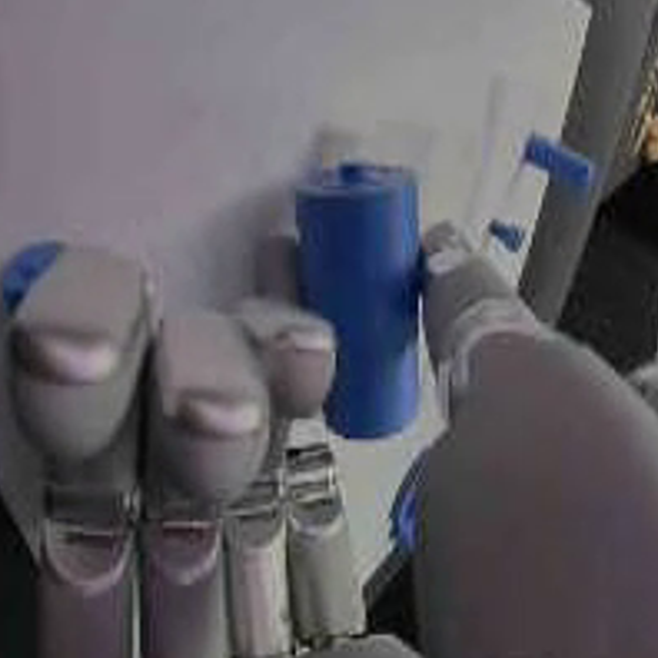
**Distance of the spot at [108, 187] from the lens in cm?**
approximately 9.3 cm

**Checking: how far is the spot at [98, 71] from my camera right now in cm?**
approximately 8.1 cm

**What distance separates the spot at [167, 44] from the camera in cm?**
approximately 9.0 cm

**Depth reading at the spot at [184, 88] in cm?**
approximately 9.8 cm

